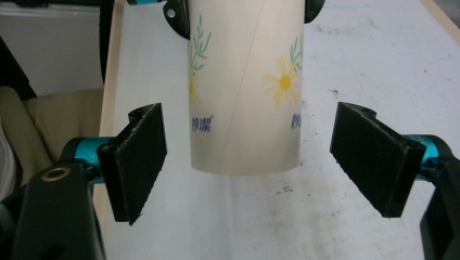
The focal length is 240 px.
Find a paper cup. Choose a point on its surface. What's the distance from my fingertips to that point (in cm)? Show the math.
Where the fingertips would meet: at (248, 143), depth ~ 11.2 cm
Paper cup: at (246, 43), depth ~ 8.9 cm
Ahead = object depth - fingertip depth = 8.9 - 11.2 = -2.3 cm
Right of the fingertips ~ -0.2 cm
Down from the fingertips ~ -3.9 cm
Straight-line distance = sqrt(ahead**2 + right**2 + down**2) = sqrt((-2.3)**2 + (-0.2)**2 + (-3.9)**2) = 4.5 cm
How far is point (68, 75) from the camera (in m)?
1.021
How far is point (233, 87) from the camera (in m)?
0.092
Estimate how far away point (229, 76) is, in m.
0.092
